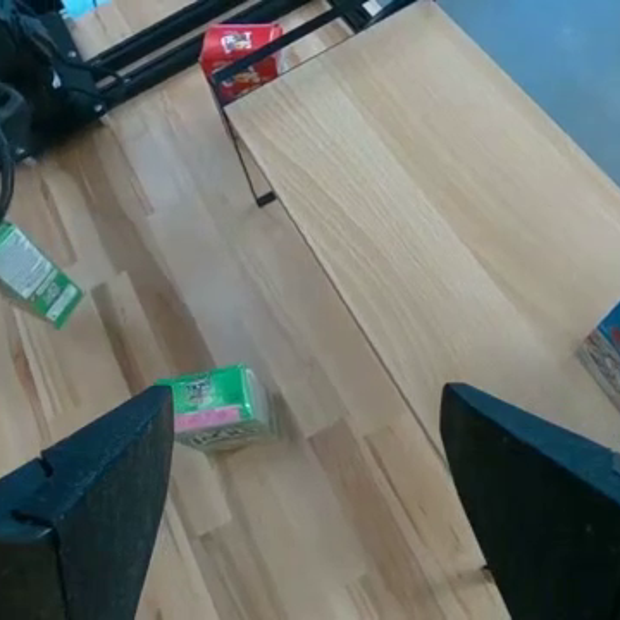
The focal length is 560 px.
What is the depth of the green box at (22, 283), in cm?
47.9
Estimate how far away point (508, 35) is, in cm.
167.4
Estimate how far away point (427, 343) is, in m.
0.358
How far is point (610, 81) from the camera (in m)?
1.541
